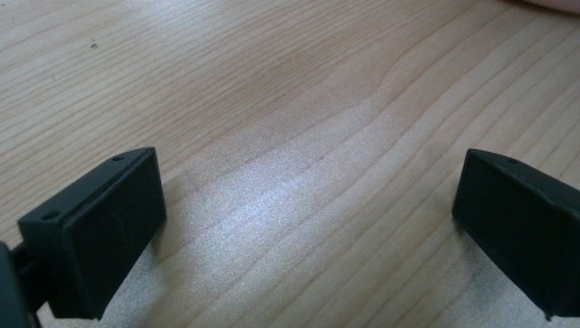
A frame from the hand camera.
- the surface at x=513, y=181 z-depth (centimeters): 6.8
- distance camera to the surface at x=360, y=246 (centimeters): 9.5
- more distant: the surface at x=167, y=305 or the surface at x=219, y=41: surface at x=219, y=41
- the surface at x=160, y=166 distance from lens (centimeters): 10.4
- Euclidean the surface at x=513, y=181–the surface at x=160, y=166 (centimeters): 10.4
- camera depth of the surface at x=249, y=56 (centimeters): 12.4
